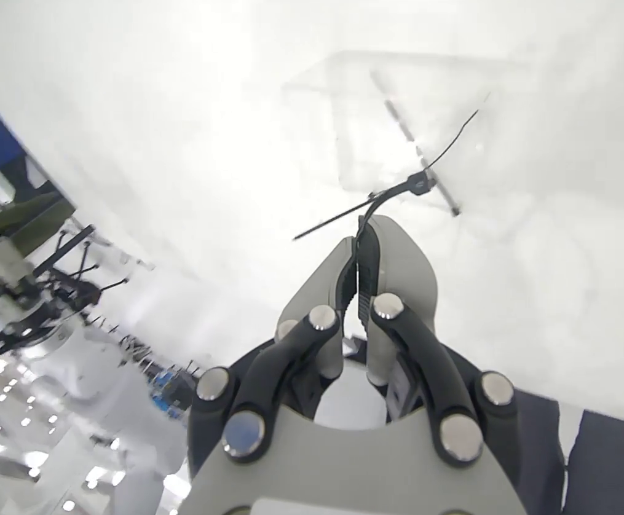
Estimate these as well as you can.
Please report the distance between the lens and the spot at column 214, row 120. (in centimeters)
20.9 cm
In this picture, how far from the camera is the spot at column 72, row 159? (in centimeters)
36.9 cm
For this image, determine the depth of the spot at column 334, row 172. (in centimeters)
19.4 cm
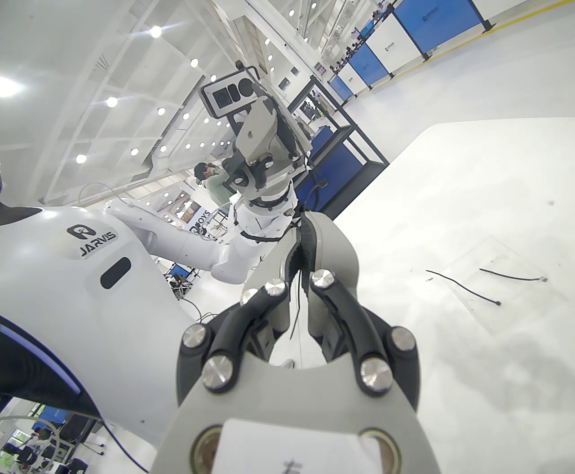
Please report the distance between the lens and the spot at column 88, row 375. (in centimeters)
25.9 cm
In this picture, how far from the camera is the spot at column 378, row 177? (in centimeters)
75.1 cm
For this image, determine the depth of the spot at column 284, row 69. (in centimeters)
575.2 cm
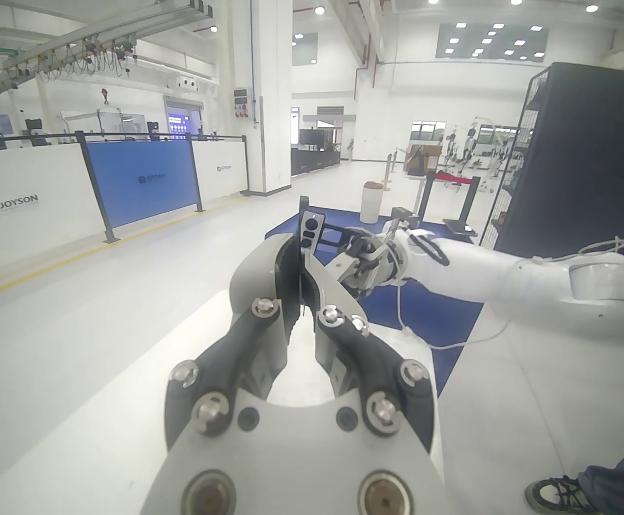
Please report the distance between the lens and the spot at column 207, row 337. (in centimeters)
54.8 cm
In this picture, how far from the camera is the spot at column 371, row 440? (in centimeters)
5.4 cm
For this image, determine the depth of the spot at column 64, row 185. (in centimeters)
217.9 cm
